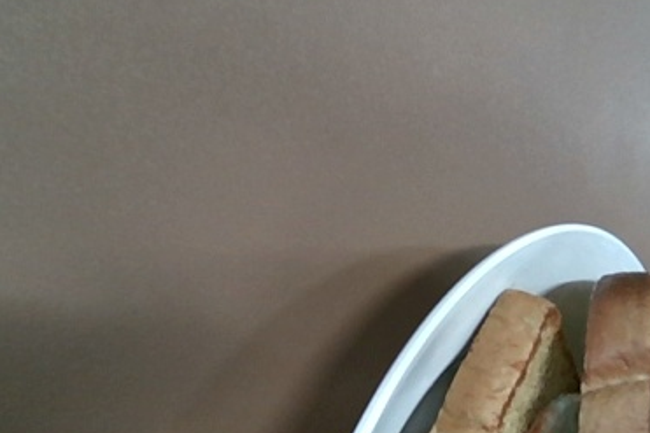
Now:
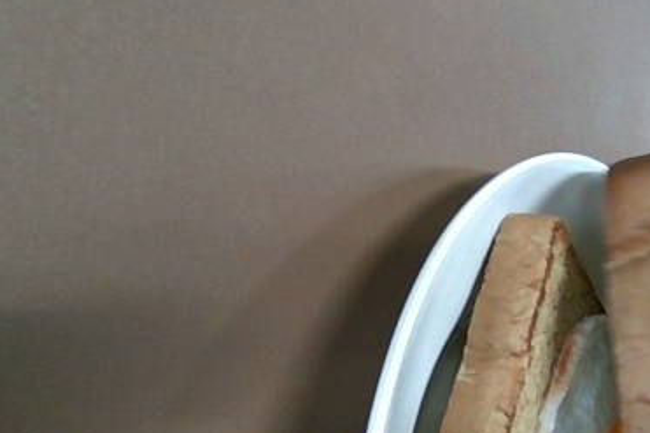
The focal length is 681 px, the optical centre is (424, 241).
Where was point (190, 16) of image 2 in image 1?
[212, 102]
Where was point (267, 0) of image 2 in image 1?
[280, 82]
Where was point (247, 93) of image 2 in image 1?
[262, 166]
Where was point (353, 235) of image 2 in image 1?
[358, 289]
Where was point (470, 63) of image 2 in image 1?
[467, 124]
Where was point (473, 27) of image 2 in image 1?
[470, 90]
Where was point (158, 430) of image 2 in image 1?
out of view
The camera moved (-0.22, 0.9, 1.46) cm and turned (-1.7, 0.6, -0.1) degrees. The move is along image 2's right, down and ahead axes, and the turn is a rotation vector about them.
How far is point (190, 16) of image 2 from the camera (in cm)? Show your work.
Same point in image 1: (212, 102)
Lens distortion: small
Without the rotation = (212, 102) rotated by (1.7, -0.6, 0.1) degrees = (203, 80)
Disparity in y = 80 - 16 = 64 px
Pixels from centre = 80 - 241 = -161 px
Depth = (focal length * move down - pixels from centre * move ahead) / disparity = (681 * 0.9 - (-161) * 1.46) / 64 = (612.9 - (-235.06)) / 64 = 847.96 / 64 = 13.2 cm
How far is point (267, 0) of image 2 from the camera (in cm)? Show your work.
Same point in image 1: (280, 82)
Lens distortion: small
Without the rotation = (280, 82) rotated by (1.7, -0.6, 0.1) degrees = (272, 60)
Disparity in y = 60 - 0 = 60 px
Pixels from centre = 60 - 241 = -181 px
Depth = (focal length * move down - pixels from centre * move ahead) / disparity = (681 * 0.9 - (-181) * 1.46) / 60 = (612.9 - (-264.26)) / 60 = 877.16 / 60 = 14.6 cm
